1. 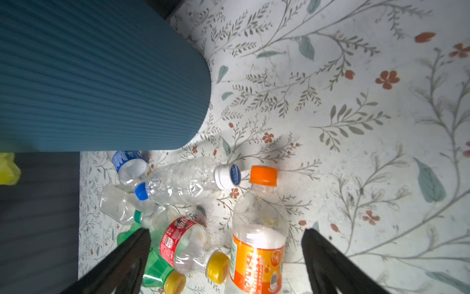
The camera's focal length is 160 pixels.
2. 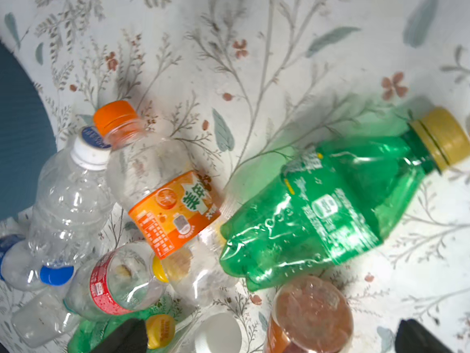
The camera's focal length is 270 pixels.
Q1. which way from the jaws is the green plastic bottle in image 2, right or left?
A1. Right.

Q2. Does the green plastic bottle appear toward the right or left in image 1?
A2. Left.

